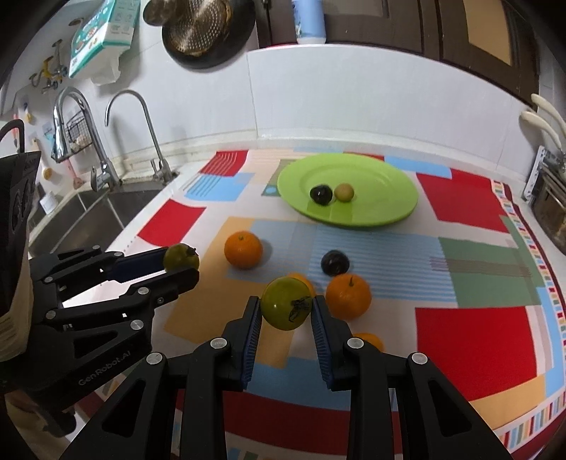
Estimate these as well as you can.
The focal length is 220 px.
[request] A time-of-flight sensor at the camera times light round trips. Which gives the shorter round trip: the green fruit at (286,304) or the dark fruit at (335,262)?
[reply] the green fruit
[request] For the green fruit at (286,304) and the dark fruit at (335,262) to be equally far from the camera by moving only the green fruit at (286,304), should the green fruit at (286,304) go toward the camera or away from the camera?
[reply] away from the camera
